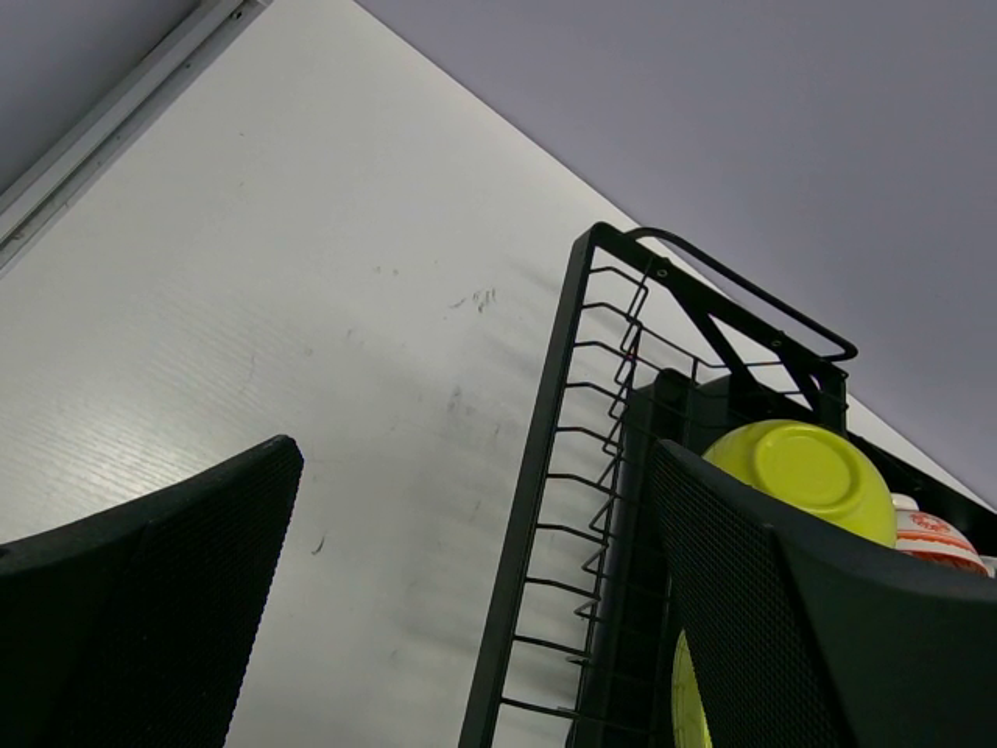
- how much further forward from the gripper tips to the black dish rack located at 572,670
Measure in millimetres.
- It's 31 mm.
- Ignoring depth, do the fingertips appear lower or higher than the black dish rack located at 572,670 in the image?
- In the image, the fingertips appear higher than the black dish rack located at 572,670.
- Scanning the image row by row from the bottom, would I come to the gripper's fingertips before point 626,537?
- No.
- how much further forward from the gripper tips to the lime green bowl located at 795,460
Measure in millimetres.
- It's 83 mm.
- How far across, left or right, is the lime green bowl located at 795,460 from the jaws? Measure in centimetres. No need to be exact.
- From here, 16 cm to the right.
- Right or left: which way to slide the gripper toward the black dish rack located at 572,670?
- Pretty sure it's right.
